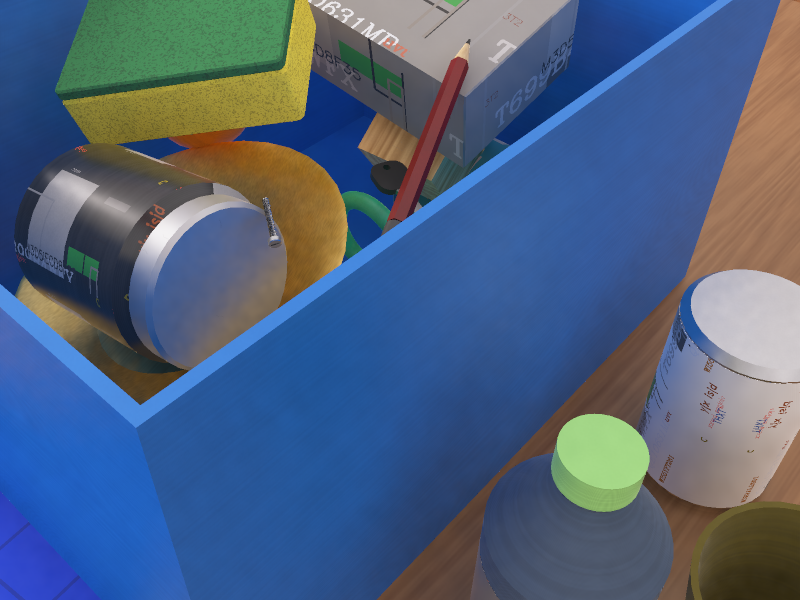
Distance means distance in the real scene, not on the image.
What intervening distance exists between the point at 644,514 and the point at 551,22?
26.7 cm

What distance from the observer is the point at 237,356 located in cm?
22.6

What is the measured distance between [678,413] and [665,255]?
0.13 metres

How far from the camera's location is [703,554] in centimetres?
35.4

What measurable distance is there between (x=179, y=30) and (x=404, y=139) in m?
0.15

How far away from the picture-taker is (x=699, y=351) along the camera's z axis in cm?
39.0

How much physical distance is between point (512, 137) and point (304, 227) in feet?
0.79

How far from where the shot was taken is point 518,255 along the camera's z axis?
0.34m

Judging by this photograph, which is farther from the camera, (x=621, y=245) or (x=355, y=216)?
(x=355, y=216)

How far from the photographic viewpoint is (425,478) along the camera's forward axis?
0.38m

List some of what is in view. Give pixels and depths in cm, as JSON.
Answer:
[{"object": "jar", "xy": [148, 252], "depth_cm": 33.5}, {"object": "sponge", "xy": [186, 67], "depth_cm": 38.6}]

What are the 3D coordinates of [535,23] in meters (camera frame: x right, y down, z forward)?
(0.070, -0.143, 0.439)

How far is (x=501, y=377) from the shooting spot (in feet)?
1.29

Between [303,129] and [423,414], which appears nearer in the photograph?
[423,414]

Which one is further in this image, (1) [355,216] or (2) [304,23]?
(1) [355,216]

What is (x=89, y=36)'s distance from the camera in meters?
0.41

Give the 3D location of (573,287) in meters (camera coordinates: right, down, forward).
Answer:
(0.084, -0.006, 0.411)

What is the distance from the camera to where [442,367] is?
33.5cm
